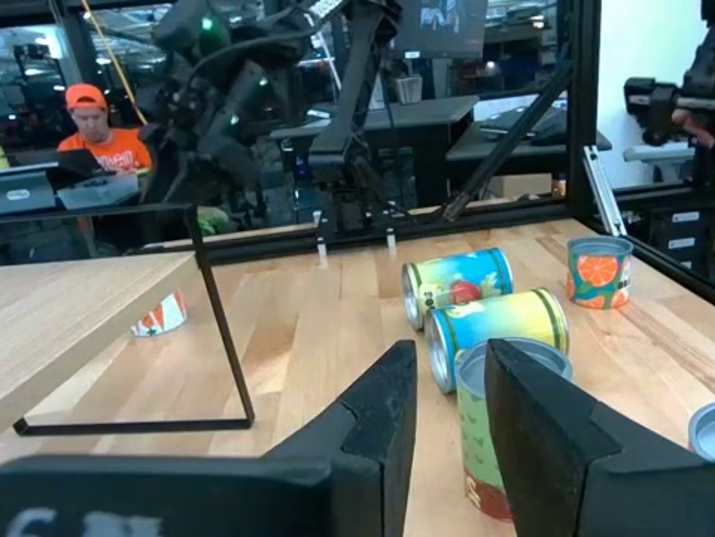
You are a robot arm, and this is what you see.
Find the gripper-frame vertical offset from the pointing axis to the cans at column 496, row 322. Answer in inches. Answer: 4.2 in down
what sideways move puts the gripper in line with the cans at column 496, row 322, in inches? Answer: 2.4 in right
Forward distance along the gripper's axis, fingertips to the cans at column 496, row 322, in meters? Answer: about 0.239 m
